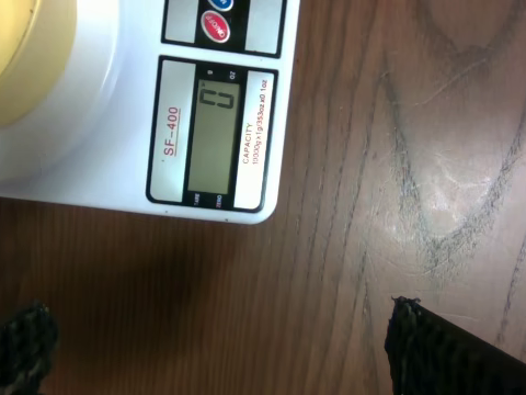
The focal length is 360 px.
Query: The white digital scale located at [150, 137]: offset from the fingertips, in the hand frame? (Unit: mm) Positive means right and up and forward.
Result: [-34, 24, 90]
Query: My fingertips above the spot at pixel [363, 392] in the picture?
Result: yes
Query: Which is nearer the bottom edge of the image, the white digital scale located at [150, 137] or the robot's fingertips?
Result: the robot's fingertips
